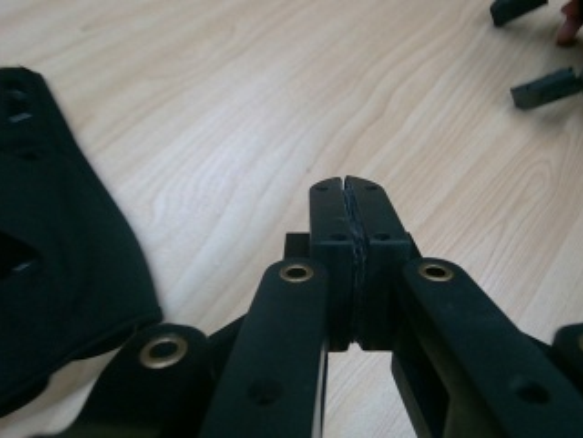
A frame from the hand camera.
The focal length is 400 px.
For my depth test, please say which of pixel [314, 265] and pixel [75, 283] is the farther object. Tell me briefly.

pixel [75, 283]

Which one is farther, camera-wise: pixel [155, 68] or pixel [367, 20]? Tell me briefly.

Pixel [367, 20].

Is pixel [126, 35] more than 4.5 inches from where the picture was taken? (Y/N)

Y

